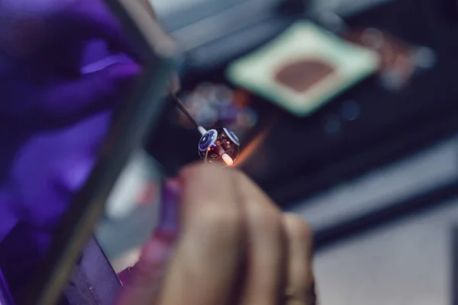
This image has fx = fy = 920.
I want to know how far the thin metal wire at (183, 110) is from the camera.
approx. 47.5 cm

